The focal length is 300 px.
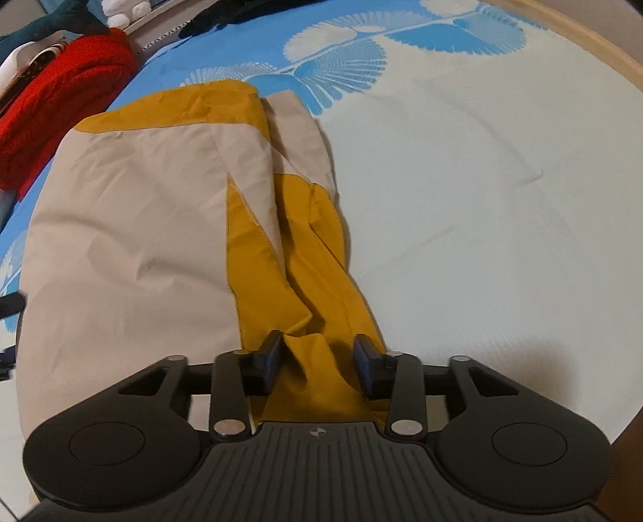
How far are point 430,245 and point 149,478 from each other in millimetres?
205

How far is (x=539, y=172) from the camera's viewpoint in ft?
0.661

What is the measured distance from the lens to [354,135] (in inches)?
10.57

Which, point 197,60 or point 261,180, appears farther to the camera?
point 197,60

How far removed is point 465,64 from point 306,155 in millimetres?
265

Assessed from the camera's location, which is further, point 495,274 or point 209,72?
point 209,72

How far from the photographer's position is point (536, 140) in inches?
8.45

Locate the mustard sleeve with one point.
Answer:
(305, 281)

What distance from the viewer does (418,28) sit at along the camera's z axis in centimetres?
35.7

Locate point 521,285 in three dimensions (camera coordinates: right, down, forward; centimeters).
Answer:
(13.7, 1.1, 17.2)

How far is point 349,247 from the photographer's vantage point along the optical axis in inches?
8.61

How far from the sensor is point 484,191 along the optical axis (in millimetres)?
209

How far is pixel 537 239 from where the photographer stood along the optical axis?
0.593 feet

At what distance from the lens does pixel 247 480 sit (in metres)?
0.041

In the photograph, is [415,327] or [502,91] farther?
[502,91]

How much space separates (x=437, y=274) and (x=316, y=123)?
8.01 inches

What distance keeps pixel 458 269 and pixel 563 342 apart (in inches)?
3.67

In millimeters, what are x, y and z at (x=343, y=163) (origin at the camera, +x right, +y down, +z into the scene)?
(21, -94, 256)

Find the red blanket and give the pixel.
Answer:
[60, 100]
